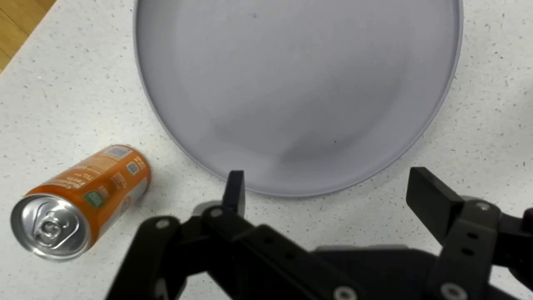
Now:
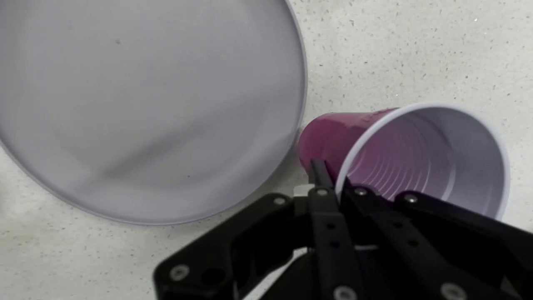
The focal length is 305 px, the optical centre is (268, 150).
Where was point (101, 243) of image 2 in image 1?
hidden
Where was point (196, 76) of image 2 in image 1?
[337, 42]
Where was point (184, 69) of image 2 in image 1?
[325, 38]
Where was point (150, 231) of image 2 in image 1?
[308, 213]
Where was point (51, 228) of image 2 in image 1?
hidden
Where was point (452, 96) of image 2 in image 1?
out of view
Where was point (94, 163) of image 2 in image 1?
[252, 150]
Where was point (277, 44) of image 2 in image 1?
out of view
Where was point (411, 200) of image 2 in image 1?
on the gripper
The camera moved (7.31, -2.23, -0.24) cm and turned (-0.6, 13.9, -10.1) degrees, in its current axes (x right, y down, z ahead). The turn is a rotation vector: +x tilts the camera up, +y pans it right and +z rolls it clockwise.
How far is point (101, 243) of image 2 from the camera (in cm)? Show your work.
In image 1: hidden, so can't triangulate
Depth ≈ 30.2 cm
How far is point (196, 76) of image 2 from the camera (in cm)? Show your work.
In image 1: (337, 42)
Lens distortion: small
With the camera's turn undone = (337, 42) rotated by (0.6, -13.9, 10.1) degrees = (280, 49)
Parallax in x = 280 - 196 = 84 px
Pixels from centre = 280 - 268 = 12 px
Depth = (focal length × move right - pixels from centre × move ahead) / parallax = (305 × 7.31 - 12 × (-0.24)) / 84 = (2229.55 - (-2.88)) / 84 = 2232.43 / 84 = 26.6 cm
